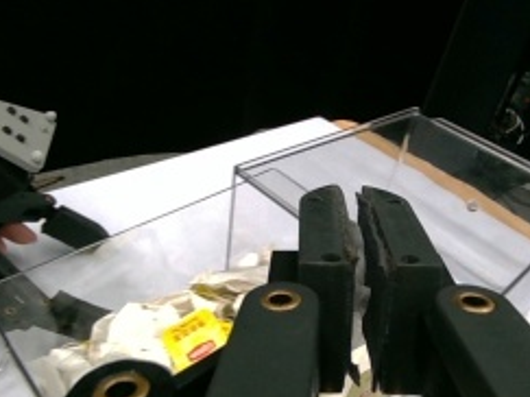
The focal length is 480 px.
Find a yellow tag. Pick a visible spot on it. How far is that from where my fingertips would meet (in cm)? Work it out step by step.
Where the fingertips would meet: pixel (348, 239), depth ≈ 11.2 cm
Yellow tag: pixel (195, 337), depth ≈ 23.5 cm
Ahead = object depth - fingertip depth = 23.5 - 11.2 = 12.3 cm
Right of the fingertips ≈ -6.6 cm
Down from the fingertips ≈ 5.6 cm
Distance = √(ahead² + right² + down²) = √(12.3² + (-6.6)² + 5.6²) = 15.0 cm
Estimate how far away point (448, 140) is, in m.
0.369
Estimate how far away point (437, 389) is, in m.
0.074
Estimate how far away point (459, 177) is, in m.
0.373
